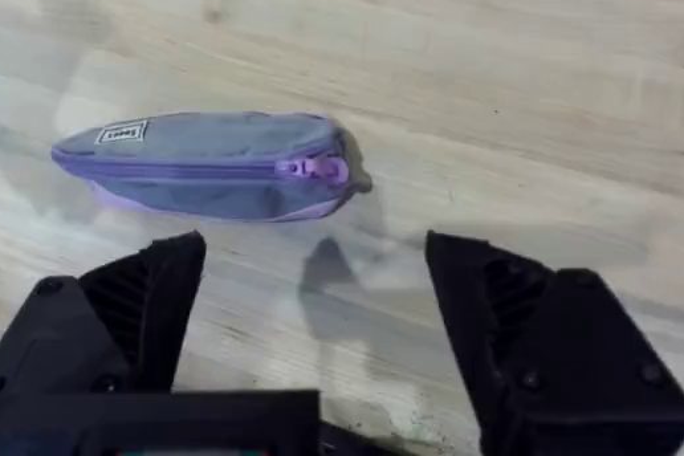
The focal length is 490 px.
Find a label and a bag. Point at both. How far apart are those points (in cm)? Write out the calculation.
Label: pixel (127, 131), depth ≈ 34.7 cm
Bag: pixel (245, 166), depth ≈ 31.4 cm
Gap across the image ≈ 9.3 cm
Depth gap = 34.7 - 31.4 = 3.3 cm
Straight-line distance = sqrt(gap across the image^2 + depth gap^2) = sqrt(9.3^2 + 3.3^2) = 9.9 cm
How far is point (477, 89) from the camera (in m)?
0.377
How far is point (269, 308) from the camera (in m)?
0.399
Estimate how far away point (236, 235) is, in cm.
40.6
